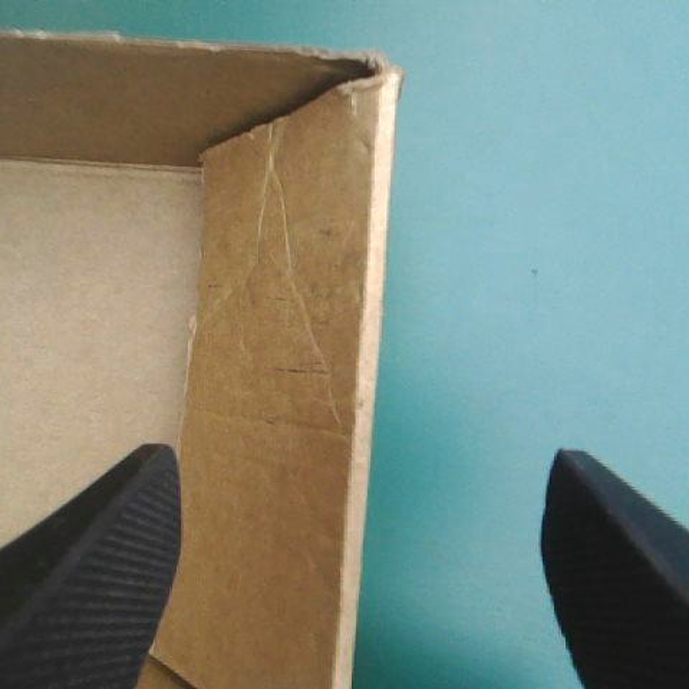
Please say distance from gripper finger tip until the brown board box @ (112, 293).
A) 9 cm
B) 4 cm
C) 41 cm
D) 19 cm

D)

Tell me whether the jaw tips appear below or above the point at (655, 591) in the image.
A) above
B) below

A)

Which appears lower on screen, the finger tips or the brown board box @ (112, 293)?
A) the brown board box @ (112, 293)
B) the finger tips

B)

